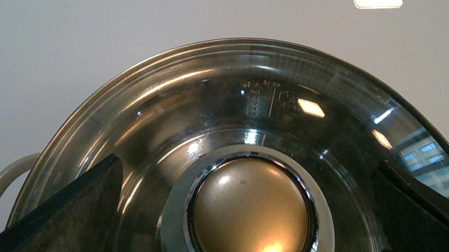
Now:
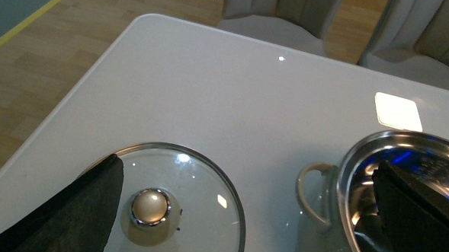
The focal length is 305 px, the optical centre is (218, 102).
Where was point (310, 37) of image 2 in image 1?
out of view
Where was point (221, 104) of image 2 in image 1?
[30, 70]
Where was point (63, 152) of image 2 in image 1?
out of view
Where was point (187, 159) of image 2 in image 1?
out of view
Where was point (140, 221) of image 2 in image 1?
out of view
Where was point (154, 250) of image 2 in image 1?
out of view
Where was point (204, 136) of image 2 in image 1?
[0, 125]
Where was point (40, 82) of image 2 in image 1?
out of view
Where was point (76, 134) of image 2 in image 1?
out of view
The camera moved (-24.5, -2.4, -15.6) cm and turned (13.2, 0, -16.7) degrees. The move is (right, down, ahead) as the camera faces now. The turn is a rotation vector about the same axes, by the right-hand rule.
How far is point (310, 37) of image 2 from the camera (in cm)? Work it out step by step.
In image 1: out of view, so can't triangulate
Estimated depth ~ 129.6 cm
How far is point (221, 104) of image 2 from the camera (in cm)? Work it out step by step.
In image 1: (30, 70)
Lens distortion: small
Without the rotation = (30, 70) rotated by (-13.2, 0, 16.7) degrees = (40, 88)
Parallax in x = 40 - 221 = -181 px
Pixels from centre = 40 - 218 = -178 px
Depth = (focal length * move right - pixels from centre * move ahead) / parallax = (305 * (-24.5) - (-178) * (-15.6)) / (-181) = (-7472.5 - 2776.8) / (-181) = -10249.3 / (-181) = 56.6 cm
